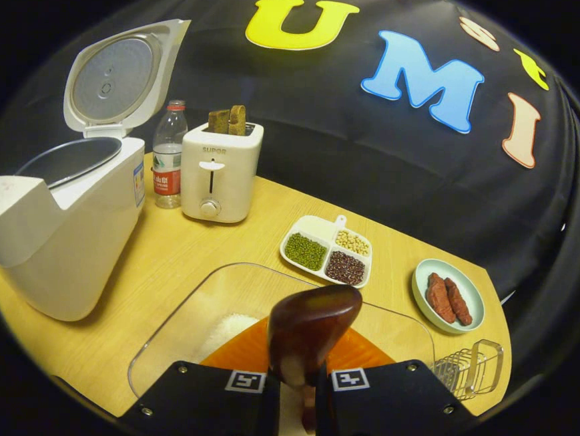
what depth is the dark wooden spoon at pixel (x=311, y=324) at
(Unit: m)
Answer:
It's about 0.059 m away.
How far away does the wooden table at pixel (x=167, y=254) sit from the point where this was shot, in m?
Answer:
Maybe 0.281 m.
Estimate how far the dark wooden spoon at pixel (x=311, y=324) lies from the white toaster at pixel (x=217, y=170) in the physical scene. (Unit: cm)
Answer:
Approximately 28.7 cm.
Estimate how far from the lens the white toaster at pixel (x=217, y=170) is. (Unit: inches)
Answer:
Maybe 11.7 in.
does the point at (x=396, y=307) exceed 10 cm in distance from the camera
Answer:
Yes.
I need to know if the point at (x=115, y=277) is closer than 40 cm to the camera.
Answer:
Yes.
